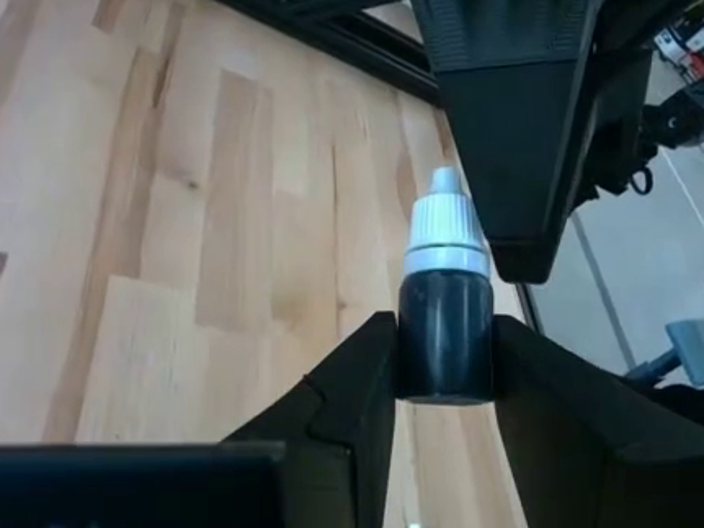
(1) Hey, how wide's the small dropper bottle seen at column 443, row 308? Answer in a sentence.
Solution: The span of the small dropper bottle seen at column 443, row 308 from edge to edge is 17 millimeters.
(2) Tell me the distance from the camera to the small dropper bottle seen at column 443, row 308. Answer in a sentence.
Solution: The estimated depth of the small dropper bottle seen at column 443, row 308 from the camera is 98 millimeters.
